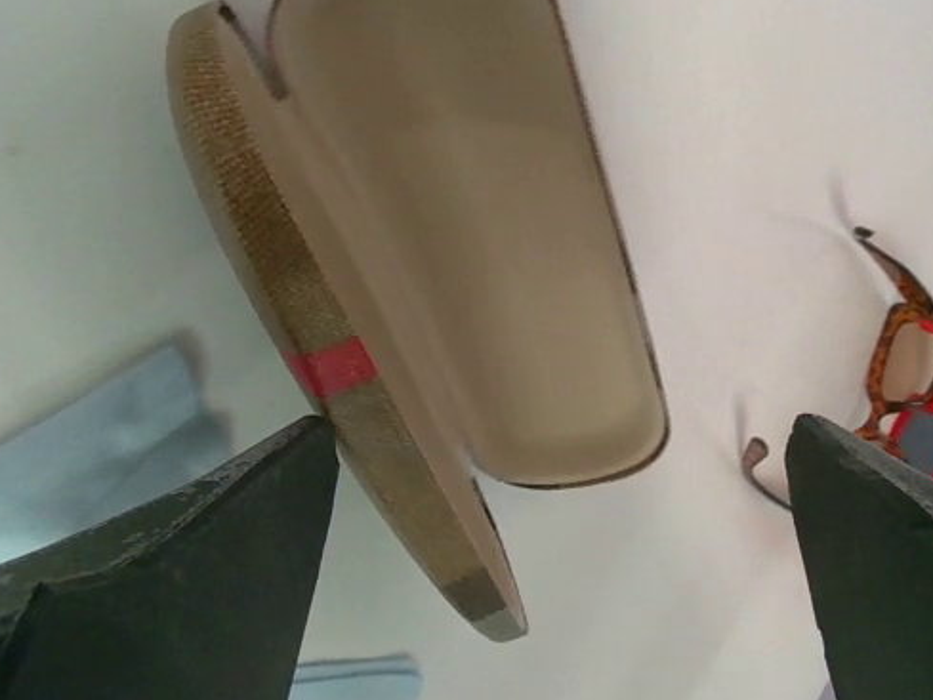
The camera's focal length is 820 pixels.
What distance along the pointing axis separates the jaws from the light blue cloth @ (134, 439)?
0.010 m
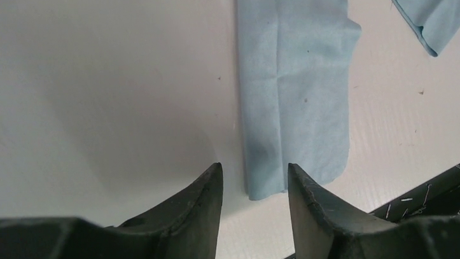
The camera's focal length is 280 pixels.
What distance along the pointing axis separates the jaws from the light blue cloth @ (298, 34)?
0.061 m
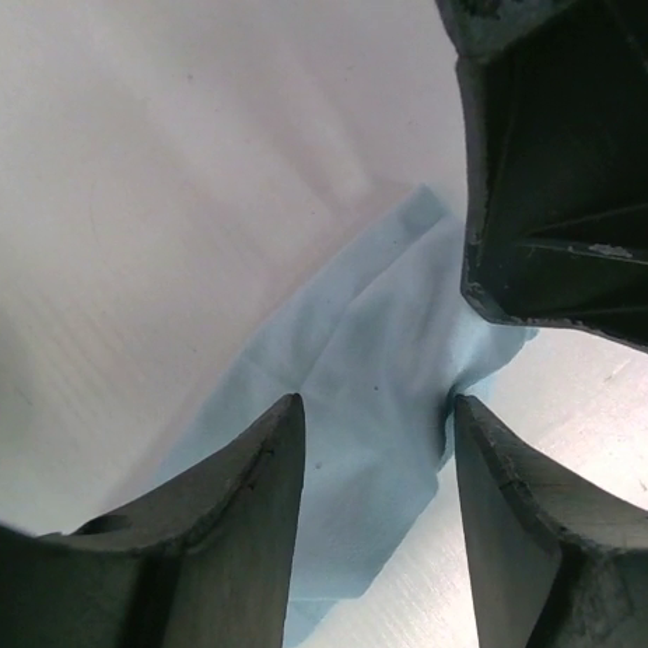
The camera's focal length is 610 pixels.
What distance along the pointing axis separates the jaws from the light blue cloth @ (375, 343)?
0.023 m
